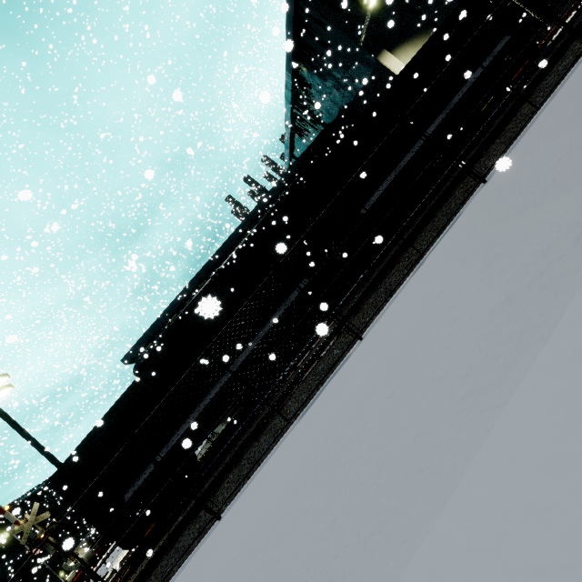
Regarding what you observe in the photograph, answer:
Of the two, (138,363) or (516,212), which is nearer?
(516,212)

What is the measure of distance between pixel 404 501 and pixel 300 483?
4.70 feet

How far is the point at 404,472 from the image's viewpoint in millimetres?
2568

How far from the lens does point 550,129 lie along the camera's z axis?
18.0 ft

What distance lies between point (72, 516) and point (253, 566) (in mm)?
64252

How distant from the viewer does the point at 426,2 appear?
21484 mm

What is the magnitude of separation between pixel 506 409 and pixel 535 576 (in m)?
0.72

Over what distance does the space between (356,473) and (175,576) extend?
15.4ft

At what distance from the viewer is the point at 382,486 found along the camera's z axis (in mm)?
2648

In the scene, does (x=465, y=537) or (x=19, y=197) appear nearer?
(x=465, y=537)

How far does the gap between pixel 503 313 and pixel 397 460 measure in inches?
69.4

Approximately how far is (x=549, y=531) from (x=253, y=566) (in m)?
3.22

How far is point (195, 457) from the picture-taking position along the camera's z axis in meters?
12.5

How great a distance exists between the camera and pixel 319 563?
2.61m

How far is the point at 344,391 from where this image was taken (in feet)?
14.4

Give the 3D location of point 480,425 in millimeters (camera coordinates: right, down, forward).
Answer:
(1490, 1054, 2287)

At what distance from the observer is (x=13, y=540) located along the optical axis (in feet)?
127

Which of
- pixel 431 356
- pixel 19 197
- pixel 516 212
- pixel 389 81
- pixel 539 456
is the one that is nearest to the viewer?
pixel 539 456

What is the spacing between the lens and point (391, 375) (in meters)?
3.46

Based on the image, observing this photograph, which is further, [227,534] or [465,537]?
[227,534]

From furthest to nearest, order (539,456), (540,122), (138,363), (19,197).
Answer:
(138,363)
(540,122)
(19,197)
(539,456)

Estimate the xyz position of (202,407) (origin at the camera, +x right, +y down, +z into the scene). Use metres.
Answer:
(-3.19, 4.20, 10.46)

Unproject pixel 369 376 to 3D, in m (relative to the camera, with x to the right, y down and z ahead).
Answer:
(1.06, 1.14, 3.92)
